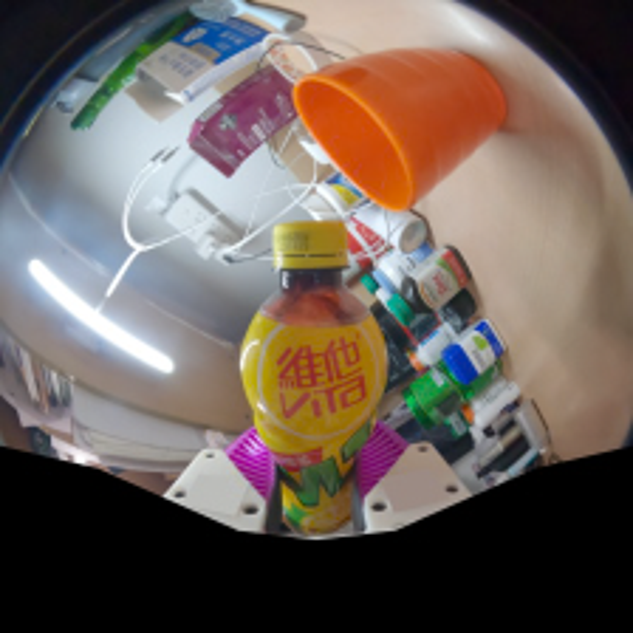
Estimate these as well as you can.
Prompt: please estimate depth for the surface at (388, 162)
Round it. Spell it out.
Response: Eleven centimetres

Prompt: Tell me if the orange plastic cup at (405, 120) is beyond 4 centimetres from the camera.
Response: Yep

Prompt: Compare the depth of the surface at (182, 436) and the surface at (233, 473); which is closer to the camera?
Response: The surface at (233, 473)

Prompt: What's the z-distance of the surface at (388, 168) from the camera? Round it. Spell it out.
Response: Eleven centimetres

Prompt: Can you tell me whether the surface at (343, 128) or the surface at (202, 430) is closer to the camera?
Response: The surface at (343, 128)

Prompt: Estimate the true distance between the orange plastic cup at (405, 120) and the surface at (202, 430). Round it. Spell it out.
Response: Forty-three centimetres

Prompt: Find the depth of the surface at (156, 190). Round it. Spell it out.
Response: Thirty-nine centimetres

